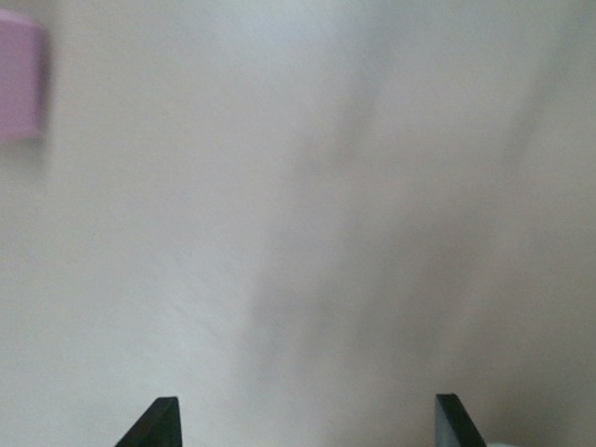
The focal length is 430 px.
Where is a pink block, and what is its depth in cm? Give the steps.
Position in the image: (11, 39)
Endpoints: (12, 13), (12, 139)
Size in the image = 139 - 13 = 126 px
Physical size: about 6.2 cm
Depth = focal length * physical size / size in the image = 430 * 6.2 / 126 = 21.2 cm
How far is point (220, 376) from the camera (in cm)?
30.8
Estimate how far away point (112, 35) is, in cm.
23.4
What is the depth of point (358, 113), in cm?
24.4
